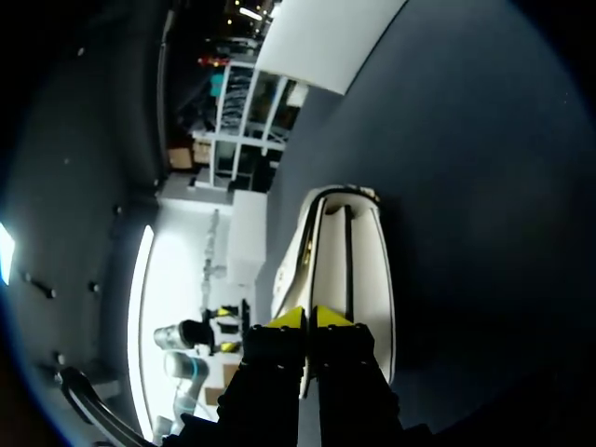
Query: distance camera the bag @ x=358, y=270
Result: 0.127 m from the camera.
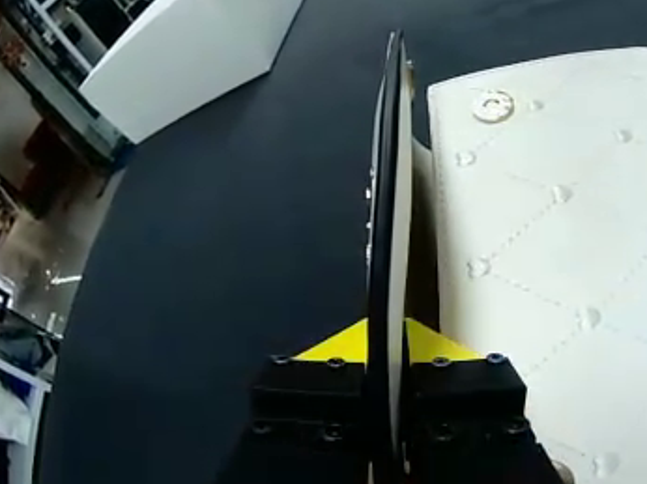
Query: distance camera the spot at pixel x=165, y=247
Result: 0.382 m from the camera.
